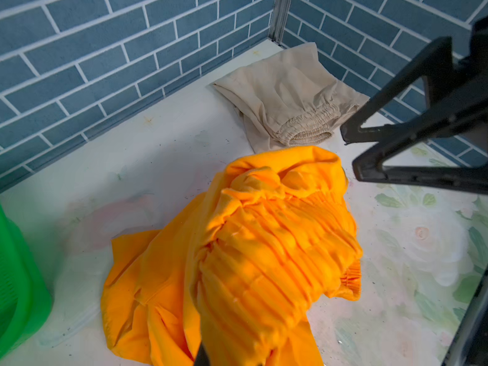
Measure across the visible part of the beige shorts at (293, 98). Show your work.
Physical size ~ 25.5 cm
Edge pixels: (267, 57), (322, 142)
Size in pixels = sqrt((322 - 267)**2 + (142 - 57)**2) = 101 px
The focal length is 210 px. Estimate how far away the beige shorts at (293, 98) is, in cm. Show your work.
Distance from the camera = focal length * physical size / size in pixels = 210 * 25.5 / 101 = 53.0 cm
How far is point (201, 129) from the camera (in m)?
0.493
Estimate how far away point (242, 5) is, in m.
0.562
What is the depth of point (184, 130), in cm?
48.9
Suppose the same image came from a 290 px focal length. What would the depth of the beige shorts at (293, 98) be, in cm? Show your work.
Distance from the camera = focal length * physical size / size in pixels = 290 * 25.5 / 101 = 73.2 cm
